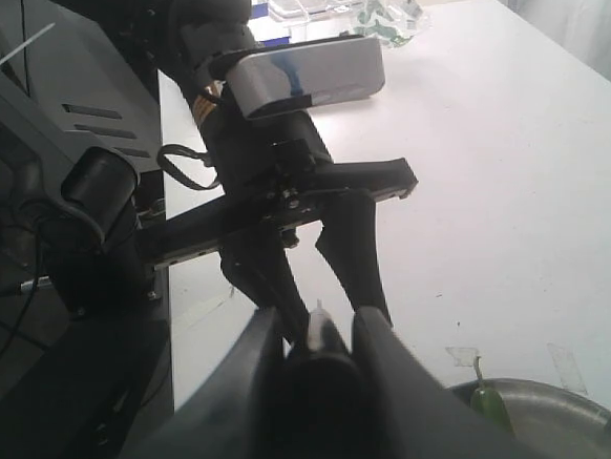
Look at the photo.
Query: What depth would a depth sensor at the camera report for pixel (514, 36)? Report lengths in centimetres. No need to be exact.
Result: 110 centimetres
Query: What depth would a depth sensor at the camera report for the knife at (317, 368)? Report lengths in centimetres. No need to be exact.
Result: 9 centimetres
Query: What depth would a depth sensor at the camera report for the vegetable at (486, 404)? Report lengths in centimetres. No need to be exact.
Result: 42 centimetres
